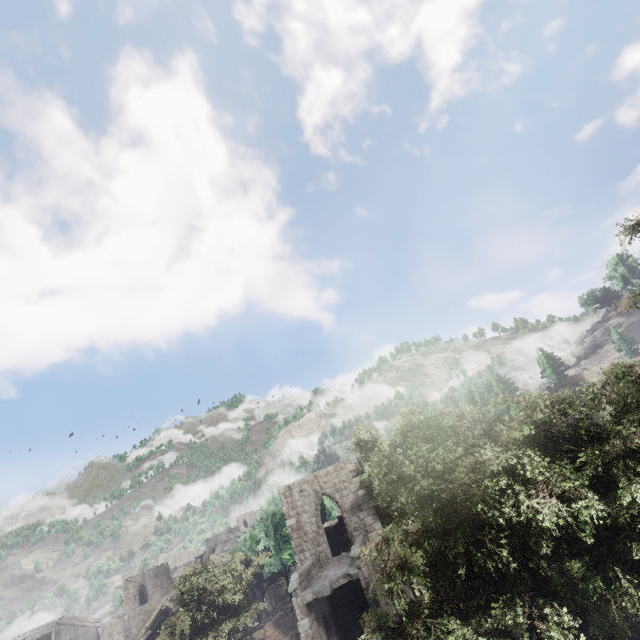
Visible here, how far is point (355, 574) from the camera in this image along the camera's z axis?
1614 cm

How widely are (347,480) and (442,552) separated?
13.4 metres

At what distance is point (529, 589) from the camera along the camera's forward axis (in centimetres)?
840

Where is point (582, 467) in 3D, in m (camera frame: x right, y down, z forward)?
(7.28, 4.09, 8.88)

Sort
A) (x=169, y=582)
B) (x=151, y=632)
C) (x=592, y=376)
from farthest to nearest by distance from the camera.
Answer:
(x=169, y=582)
(x=592, y=376)
(x=151, y=632)

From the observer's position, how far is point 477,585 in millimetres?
9641

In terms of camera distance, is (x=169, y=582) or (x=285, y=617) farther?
(x=169, y=582)

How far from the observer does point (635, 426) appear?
812 cm

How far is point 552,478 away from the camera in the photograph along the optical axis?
311 inches

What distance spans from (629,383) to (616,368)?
65 centimetres

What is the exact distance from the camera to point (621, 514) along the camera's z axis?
653 cm

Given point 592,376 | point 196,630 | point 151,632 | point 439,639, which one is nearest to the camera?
point 439,639

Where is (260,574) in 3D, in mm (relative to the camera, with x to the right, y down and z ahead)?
(-6223, 26618, 33469)

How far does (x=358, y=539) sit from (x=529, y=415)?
15368 millimetres

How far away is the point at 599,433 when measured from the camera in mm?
8641

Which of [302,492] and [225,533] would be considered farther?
[225,533]

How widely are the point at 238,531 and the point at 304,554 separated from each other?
228 ft

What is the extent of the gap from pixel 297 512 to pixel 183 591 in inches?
323

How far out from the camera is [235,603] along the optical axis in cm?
1931

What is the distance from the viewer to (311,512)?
22000mm

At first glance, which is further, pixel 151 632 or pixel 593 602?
pixel 151 632

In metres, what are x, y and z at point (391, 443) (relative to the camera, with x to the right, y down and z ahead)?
(5.05, 8.72, 22.59)

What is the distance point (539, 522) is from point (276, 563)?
29271mm
